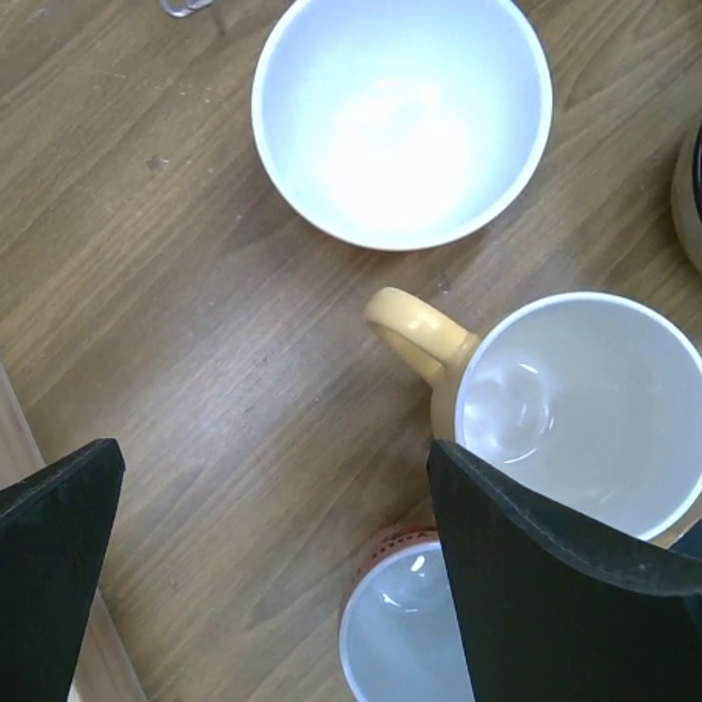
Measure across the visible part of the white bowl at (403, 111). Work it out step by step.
Physical span ≈ 11.6 cm
Edges: (253, 125), (550, 125)
Apparent span = 550 − 253 = 297 px
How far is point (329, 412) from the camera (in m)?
0.292
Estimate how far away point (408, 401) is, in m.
0.290
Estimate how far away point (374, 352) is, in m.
0.291
